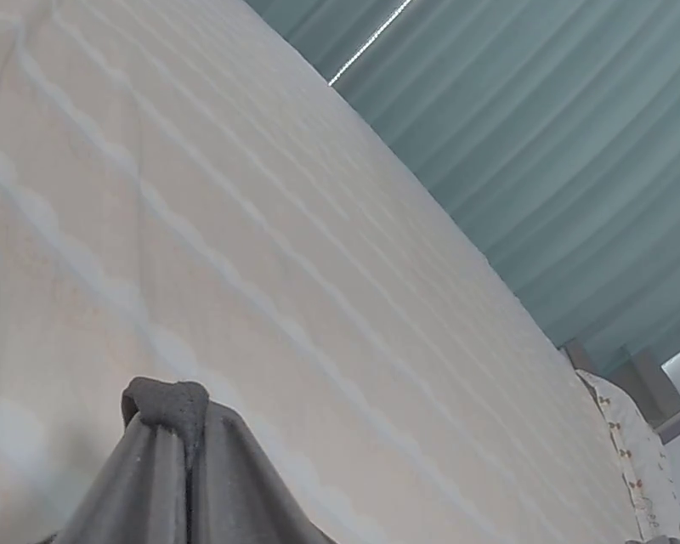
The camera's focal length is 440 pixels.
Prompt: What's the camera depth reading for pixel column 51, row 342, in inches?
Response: 5.2

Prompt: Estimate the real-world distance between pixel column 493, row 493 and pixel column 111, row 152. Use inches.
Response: 15.7

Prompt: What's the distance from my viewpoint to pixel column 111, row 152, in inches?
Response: 8.5

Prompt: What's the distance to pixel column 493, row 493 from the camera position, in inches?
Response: 14.8

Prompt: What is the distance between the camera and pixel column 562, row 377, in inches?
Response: 45.3

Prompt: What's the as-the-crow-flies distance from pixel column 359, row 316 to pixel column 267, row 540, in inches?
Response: 11.5

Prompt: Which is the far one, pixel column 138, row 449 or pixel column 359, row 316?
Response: pixel column 359, row 316

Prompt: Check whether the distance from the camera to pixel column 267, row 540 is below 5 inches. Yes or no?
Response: Yes

